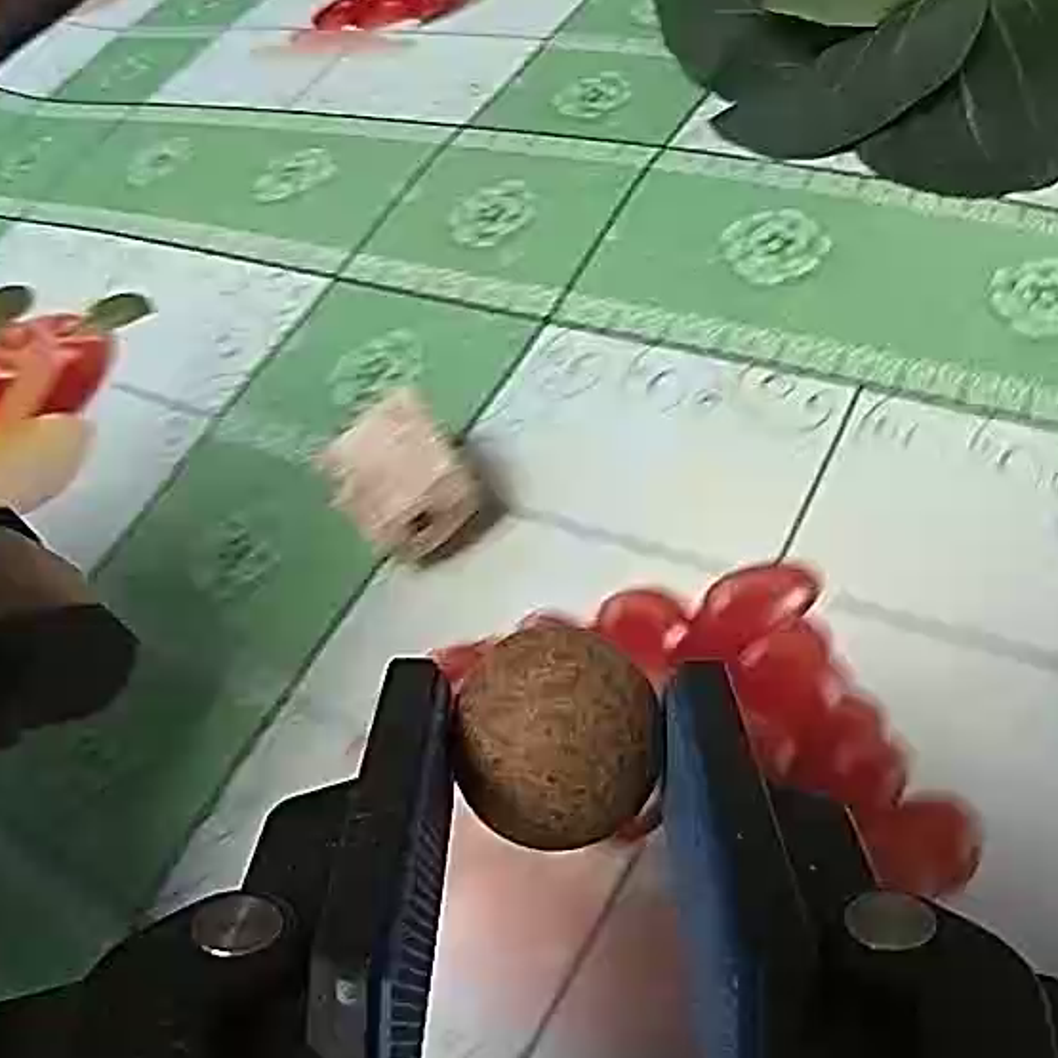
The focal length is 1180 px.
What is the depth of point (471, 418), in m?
0.232
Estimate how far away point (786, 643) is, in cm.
17.9
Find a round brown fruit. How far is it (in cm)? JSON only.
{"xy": [555, 736], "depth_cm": 11.5}
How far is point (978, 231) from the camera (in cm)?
23.2
